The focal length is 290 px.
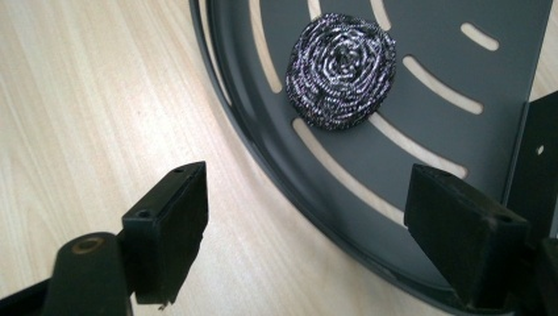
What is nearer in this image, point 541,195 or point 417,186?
point 417,186

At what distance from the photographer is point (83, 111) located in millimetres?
205

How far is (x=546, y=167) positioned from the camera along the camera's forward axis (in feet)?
0.471

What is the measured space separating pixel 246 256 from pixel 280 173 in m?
0.057

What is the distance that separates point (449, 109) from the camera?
0.571 ft

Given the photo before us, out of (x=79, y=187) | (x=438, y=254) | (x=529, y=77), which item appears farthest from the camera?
(x=79, y=187)

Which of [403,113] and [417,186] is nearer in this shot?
[417,186]

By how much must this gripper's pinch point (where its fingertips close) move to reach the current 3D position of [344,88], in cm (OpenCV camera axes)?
(2.4, -4.1, 3.2)

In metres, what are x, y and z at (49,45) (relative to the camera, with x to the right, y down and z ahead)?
(-0.173, -0.085, 0.214)

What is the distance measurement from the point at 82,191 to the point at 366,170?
194 millimetres

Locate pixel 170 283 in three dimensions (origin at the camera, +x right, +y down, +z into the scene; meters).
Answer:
(-0.027, 0.031, 0.070)

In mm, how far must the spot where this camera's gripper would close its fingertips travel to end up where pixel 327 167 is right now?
72

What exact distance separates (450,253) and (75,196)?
226 mm

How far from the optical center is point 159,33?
0.667 feet

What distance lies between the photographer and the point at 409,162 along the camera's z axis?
174mm

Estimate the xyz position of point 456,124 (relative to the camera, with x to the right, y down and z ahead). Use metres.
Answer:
(0.108, -0.020, 0.173)

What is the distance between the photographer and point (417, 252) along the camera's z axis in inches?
6.66

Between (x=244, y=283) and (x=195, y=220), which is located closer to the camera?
(x=195, y=220)

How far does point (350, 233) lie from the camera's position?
0.570 ft

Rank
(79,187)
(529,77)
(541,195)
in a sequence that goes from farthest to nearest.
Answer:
(79,187) > (529,77) > (541,195)

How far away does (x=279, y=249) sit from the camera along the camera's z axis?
7.07 inches

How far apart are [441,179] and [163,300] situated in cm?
8.0

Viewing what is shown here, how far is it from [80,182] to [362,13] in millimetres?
225

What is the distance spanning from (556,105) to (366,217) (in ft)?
0.373

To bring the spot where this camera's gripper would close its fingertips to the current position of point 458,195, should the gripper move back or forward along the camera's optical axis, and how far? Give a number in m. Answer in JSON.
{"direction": "back", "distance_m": 0.039}

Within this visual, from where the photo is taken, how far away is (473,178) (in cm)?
16.9

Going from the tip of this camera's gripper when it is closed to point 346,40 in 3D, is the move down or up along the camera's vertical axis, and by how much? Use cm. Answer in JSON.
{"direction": "up", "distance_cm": 6.6}
